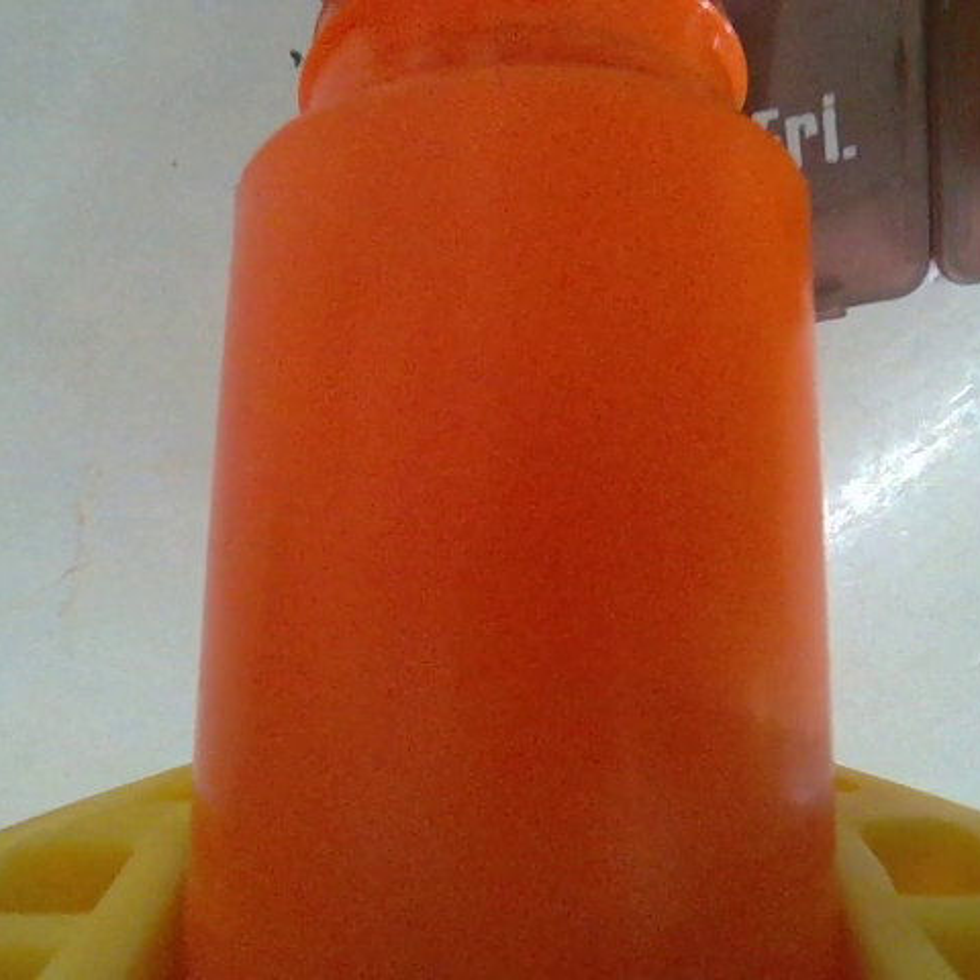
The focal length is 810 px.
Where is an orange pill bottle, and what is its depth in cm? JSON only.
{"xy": [517, 511], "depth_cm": 5.7}
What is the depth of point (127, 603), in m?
0.165
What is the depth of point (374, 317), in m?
0.060
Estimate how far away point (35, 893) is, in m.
0.067
